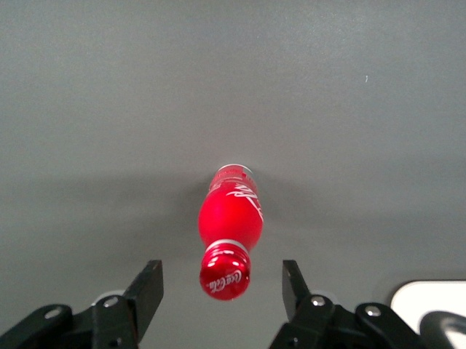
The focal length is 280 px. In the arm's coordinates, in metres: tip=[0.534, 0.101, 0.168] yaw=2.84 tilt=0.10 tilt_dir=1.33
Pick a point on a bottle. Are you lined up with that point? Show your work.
Bottle: at (230, 214)
Where the gripper would land: (218, 271)
Error right in the image ≈ 0.006 m
Error up in the image ≈ 0.021 m
Image right, in the arm's axes = (cos(yaw), sin(yaw)) = (cos(2.84), sin(2.84)) = (-0.955, 0.297)
Image up, in the arm's axes = (-sin(yaw), cos(yaw)) = (-0.297, -0.955)
Move = error right × image right + error up × image up = 0.006 × (-0.955, 0.297) + 0.021 × (-0.297, -0.955) = (-0.012, -0.018) m
Goal = tip + move = (0.534, 0.101) + (-0.012, -0.018) = (0.522, 0.083) m
Length of the move = √((-0.012)² + (-0.018)²) = 0.022 m
Lined up (within 0.02 m)? 0.022 ≥ 0.02, so no
